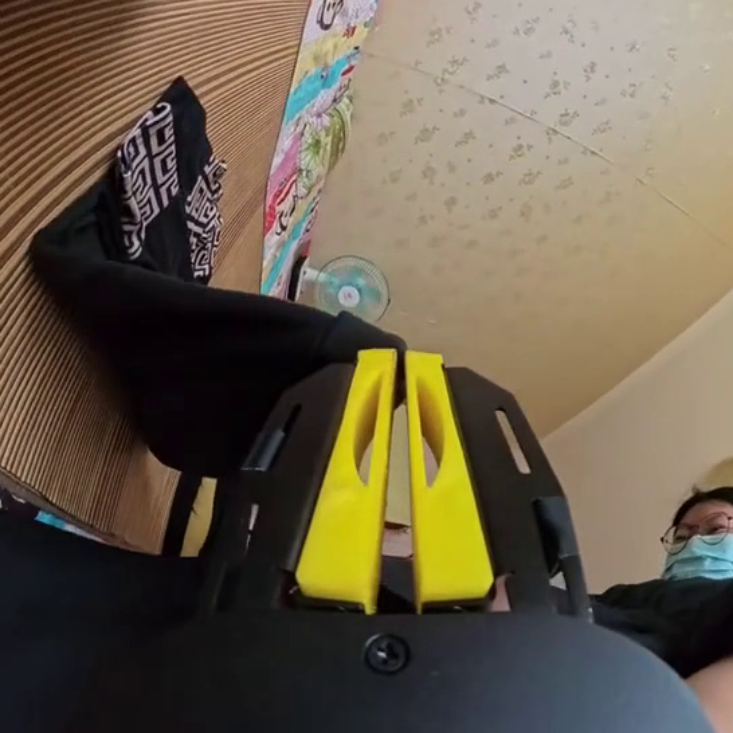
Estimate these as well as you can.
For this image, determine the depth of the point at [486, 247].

around 1.80 m

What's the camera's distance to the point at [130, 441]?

around 0.49 m

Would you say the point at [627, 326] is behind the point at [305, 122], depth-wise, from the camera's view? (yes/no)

yes

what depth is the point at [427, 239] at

around 1.79 m

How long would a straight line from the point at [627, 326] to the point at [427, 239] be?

around 1.53 m

